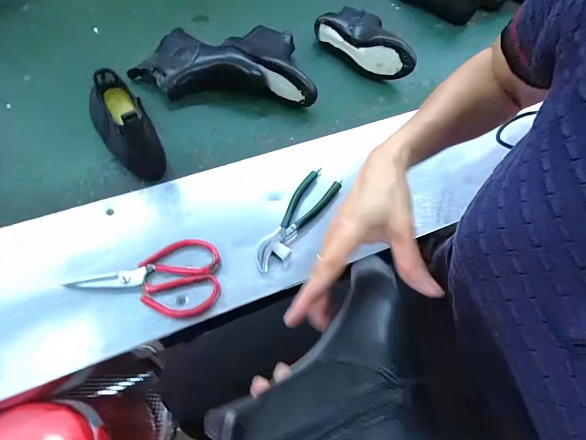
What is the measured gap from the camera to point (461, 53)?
813mm

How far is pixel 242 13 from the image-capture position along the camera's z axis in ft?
3.483

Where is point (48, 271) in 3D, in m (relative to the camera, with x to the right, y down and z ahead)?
(-0.331, 0.069, 0.420)

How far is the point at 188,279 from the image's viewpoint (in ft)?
1.380

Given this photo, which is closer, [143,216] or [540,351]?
[540,351]

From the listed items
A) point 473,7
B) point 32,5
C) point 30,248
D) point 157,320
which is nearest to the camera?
point 157,320

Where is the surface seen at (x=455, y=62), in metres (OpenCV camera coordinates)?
(0.444, -0.431, 0.823)

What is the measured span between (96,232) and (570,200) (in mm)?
515

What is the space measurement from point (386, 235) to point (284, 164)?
30.2cm

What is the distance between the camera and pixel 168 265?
42.8 centimetres

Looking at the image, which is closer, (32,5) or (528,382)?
(528,382)

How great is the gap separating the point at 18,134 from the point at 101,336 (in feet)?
1.501

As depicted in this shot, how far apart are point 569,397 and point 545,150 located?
135 millimetres

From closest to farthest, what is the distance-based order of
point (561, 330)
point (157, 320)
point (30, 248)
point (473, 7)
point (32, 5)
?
point (561, 330) < point (157, 320) < point (30, 248) < point (32, 5) < point (473, 7)

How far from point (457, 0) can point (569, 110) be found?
840mm

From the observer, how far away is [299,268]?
1.435 ft

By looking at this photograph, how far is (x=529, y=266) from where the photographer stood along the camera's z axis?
17.3cm

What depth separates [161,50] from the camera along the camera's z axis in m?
0.620

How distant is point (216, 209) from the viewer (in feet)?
1.564

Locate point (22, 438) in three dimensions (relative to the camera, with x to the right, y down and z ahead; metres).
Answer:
(-0.314, 0.253, 0.362)

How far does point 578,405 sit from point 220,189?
453 millimetres

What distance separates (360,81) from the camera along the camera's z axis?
2.196 ft

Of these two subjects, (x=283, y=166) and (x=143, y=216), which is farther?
(x=283, y=166)
